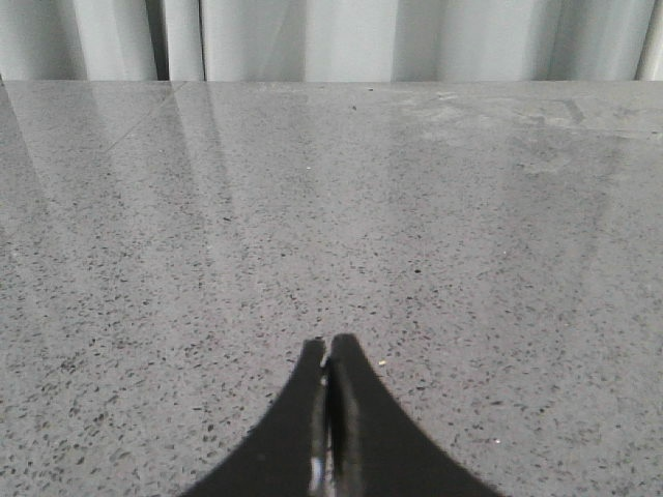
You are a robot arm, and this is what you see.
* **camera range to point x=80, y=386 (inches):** 8.0
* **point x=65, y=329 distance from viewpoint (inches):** 9.1
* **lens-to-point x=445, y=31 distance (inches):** 23.9
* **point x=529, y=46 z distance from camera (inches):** 24.1
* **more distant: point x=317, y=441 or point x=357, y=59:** point x=357, y=59
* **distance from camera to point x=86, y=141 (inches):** 17.5
